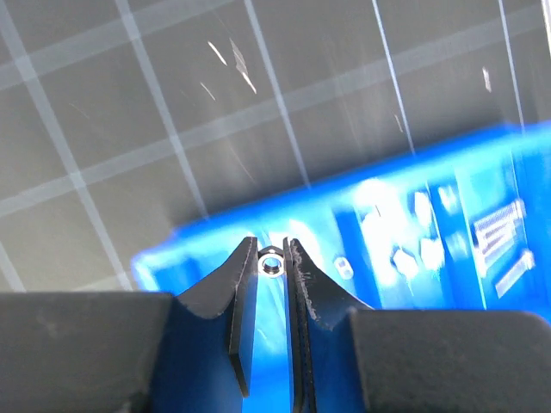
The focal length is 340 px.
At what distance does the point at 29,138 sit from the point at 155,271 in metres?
0.186

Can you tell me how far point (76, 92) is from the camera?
30.2 centimetres

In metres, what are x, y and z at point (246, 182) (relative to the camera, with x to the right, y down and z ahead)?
(-0.029, -0.022, 0.321)

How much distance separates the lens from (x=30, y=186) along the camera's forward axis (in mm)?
320

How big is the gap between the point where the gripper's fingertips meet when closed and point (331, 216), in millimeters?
181

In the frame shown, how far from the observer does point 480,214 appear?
320mm

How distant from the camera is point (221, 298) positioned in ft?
0.260

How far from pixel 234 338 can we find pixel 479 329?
45mm

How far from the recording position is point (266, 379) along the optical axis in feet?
1.158

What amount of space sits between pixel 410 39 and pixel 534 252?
9.38 inches

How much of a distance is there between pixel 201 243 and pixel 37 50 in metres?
0.233

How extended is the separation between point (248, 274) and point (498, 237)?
0.316m

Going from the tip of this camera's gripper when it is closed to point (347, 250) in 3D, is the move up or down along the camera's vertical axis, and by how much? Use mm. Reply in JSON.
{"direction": "down", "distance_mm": 26}

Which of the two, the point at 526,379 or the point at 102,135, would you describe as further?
the point at 102,135

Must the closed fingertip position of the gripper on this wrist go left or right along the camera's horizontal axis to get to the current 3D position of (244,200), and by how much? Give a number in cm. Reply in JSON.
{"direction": "left", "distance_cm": 2.8}

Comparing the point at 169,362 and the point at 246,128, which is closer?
the point at 169,362

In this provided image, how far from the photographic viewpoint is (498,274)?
0.333 m

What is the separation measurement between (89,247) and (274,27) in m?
0.273

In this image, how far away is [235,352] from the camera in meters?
0.069

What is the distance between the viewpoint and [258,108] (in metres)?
0.307

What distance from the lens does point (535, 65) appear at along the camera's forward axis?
29.8 cm

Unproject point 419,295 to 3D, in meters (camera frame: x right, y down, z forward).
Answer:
(0.144, 0.090, 0.338)

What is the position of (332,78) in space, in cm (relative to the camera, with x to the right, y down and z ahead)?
(5.0, -11.4, 30.1)

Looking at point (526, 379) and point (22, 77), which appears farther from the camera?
point (22, 77)

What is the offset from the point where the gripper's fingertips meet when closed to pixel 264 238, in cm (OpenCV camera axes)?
(-0.9, 1.4, 17.9)
